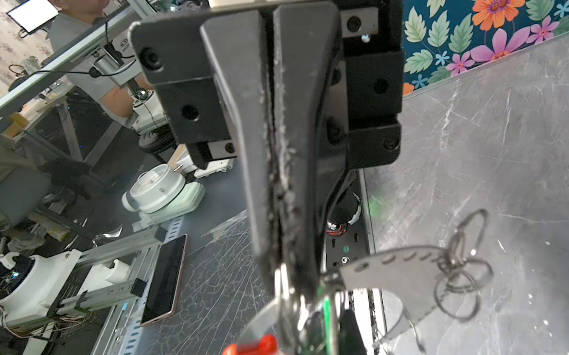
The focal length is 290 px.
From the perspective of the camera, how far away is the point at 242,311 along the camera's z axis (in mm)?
503

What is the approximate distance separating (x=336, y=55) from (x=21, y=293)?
94.6 cm

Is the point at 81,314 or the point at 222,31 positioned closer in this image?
the point at 222,31

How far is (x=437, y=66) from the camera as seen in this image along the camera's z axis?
0.613 m

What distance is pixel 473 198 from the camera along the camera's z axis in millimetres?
396

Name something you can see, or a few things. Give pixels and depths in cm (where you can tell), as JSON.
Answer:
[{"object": "green-tagged key", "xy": [326, 311], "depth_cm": 6.5}, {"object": "keyring", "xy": [389, 275]}]

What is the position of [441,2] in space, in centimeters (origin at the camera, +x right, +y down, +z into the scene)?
(31.9, -33.4, 52.2)

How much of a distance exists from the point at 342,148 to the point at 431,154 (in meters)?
0.438

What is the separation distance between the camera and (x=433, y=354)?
32.5cm

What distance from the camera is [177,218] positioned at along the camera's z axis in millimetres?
761

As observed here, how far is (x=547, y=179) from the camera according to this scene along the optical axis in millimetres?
350

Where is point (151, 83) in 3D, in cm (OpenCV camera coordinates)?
(-4.7, -3.3, 11.2)

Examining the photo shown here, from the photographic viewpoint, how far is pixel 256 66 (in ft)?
0.266

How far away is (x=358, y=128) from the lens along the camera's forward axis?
0.123 meters

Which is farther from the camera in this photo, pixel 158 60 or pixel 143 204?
pixel 143 204

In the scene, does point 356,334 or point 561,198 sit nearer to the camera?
point 356,334

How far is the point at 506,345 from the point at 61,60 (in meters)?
0.890

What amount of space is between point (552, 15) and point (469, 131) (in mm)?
336
